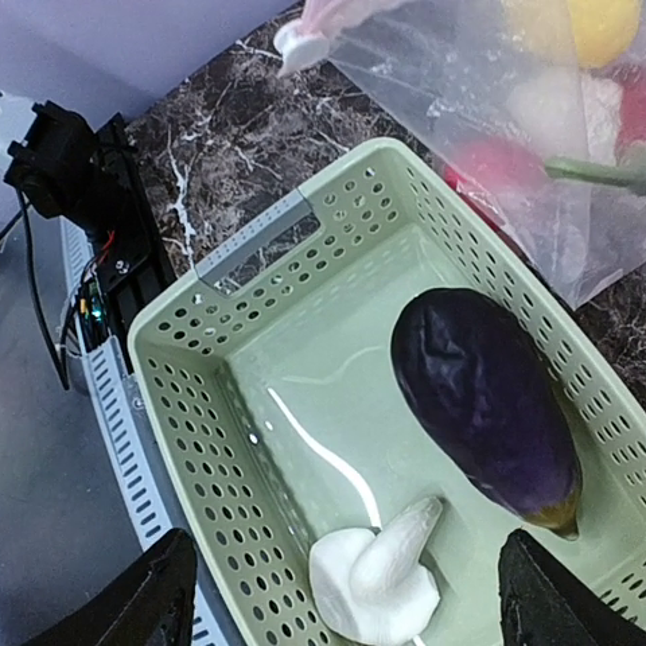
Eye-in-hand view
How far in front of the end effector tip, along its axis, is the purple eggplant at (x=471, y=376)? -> 4.5 inches
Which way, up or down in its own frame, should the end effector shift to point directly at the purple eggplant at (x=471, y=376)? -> Down
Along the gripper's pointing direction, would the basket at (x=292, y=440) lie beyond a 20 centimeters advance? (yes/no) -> No
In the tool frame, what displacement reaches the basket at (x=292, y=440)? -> Left 1.4 inches, down 4.3 inches, forward 6.8 inches
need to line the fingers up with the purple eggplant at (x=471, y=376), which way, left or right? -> Right
